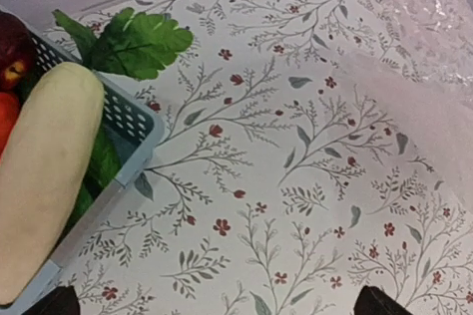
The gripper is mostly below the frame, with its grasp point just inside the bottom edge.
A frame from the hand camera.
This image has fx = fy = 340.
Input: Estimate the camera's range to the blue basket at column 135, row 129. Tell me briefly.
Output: Roughly 32 centimetres from the viewpoint.
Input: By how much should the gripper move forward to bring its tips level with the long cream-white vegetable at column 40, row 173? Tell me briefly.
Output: 12 centimetres ahead.
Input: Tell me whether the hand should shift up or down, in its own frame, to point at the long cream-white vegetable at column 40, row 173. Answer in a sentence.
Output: The gripper should go down.
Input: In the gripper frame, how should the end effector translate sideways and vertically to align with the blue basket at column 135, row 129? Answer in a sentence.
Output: It's 8 centimetres left and 4 centimetres down in the gripper's frame.
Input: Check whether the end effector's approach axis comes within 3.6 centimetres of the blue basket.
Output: No.
